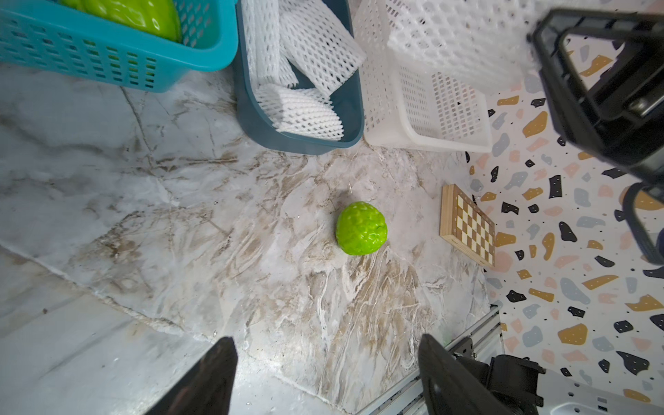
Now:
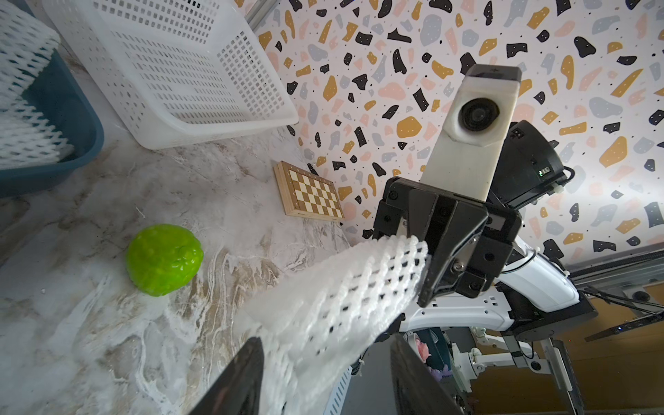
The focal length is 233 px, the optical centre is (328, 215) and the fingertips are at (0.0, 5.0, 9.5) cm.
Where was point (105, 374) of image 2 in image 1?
[306, 287]
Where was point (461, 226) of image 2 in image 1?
out of view
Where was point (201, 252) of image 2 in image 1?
[386, 236]
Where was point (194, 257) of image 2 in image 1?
[383, 238]
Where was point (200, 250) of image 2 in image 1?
[386, 235]
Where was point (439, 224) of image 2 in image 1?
out of view
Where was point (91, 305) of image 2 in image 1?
[313, 238]
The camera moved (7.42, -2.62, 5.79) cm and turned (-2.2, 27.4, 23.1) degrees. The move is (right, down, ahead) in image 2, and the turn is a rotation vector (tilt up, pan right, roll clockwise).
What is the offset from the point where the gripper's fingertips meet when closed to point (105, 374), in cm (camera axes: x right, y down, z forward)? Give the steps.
Match in image 1: (306, 287)
Lens distortion: small
Without the rotation = (306, 287) rotated by (2.2, -27.4, -23.1) degrees = (218, 314)
Shift in x = 218 - 105 = 113 px
Pixels from centre = 218 - 328 = -110 px
Depth = (focal length * move right - pixels from centre * move ahead) / shift = (233 * 7.42 - (-110) * 5.79) / 113 = (1728.86 - (-636.9)) / 113 = 2365.76 / 113 = 20.9 cm
Right of the camera ~ -20.1 cm
Down from the camera ~ 13.3 cm
Offset = (right, down, depth) - fingertips = (-20.1, 13.3, 20.9) - (0.0, 5.0, 9.5) = (-20.1, 8.3, 11.4) cm
If I closed now, would that point be between the fingertips? no
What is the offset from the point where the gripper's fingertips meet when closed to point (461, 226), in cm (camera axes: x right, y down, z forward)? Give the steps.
Match in image 1: out of view, so can't triangulate
Depth ~ 15.3 cm
Right of the camera = (x - centre x) * depth / focal length = (461 - 328) * 15.3 / 233 = 8.7 cm
Down from the camera = (y - centre y) * depth / focal length = (226 - 215) * 15.3 / 233 = 0.7 cm
Offset = (right, down, depth) - fingertips = (8.7, 0.7, 15.3) - (0.0, 5.0, 9.5) = (8.7, -4.3, 5.8) cm
If I closed now, would that point be between the fingertips? no
